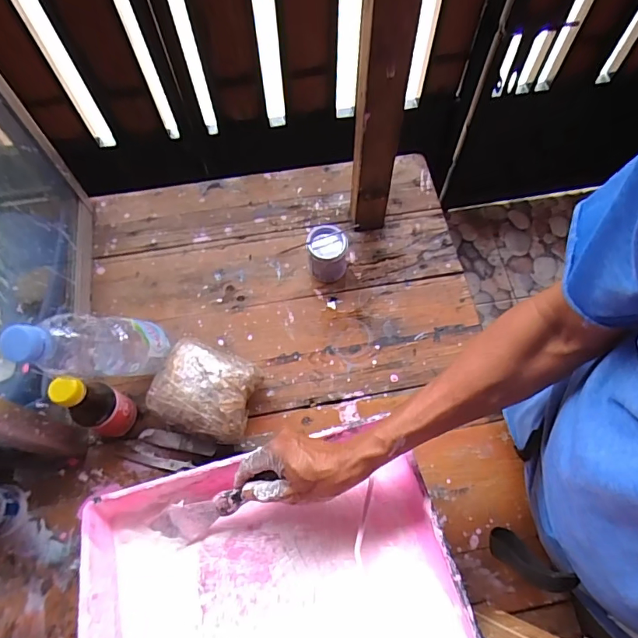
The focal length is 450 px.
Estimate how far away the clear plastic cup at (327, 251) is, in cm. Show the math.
Edges: (326, 224), (326, 284)
Actual size: about 8.6 cm
Size in the image = 284 - 224 = 60 px
Distance = focal length * actual size / size in the image = 450 * 8.6 / 60 = 64.5 cm
